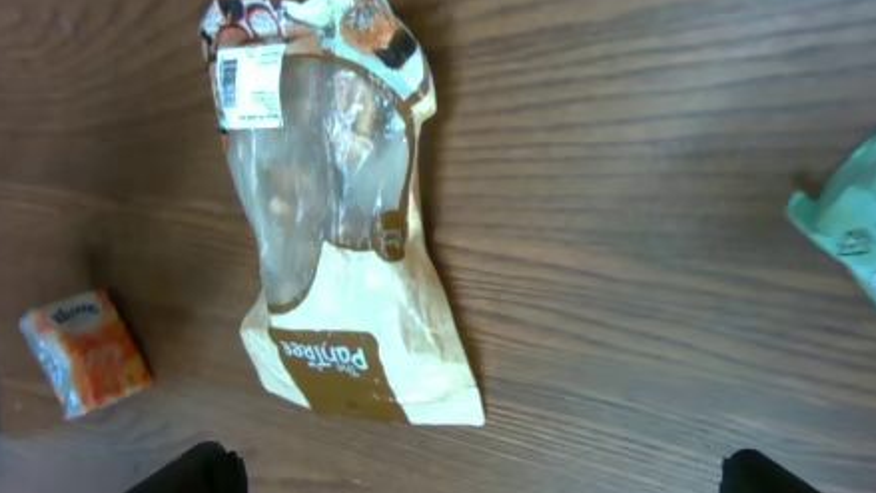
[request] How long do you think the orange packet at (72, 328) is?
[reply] Looks like 0.073 m.
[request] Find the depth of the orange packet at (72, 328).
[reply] Its depth is about 0.416 m.
